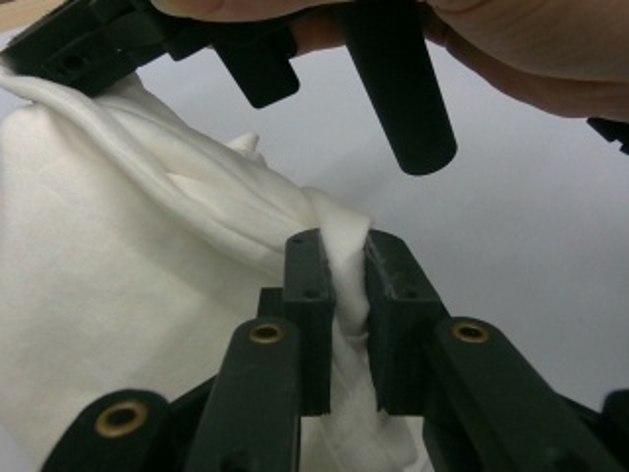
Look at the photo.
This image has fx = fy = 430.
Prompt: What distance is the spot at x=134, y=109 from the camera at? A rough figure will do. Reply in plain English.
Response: I'd estimate 123 mm.

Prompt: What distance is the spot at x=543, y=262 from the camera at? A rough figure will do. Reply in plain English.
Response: I'd estimate 228 mm.

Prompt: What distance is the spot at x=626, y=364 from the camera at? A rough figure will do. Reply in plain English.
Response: I'd estimate 195 mm.

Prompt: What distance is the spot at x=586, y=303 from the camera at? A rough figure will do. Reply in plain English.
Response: I'd estimate 214 mm.

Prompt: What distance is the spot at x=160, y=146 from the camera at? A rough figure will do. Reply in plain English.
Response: I'd estimate 110 mm.

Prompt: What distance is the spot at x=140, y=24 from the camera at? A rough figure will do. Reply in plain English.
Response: I'd estimate 124 mm.

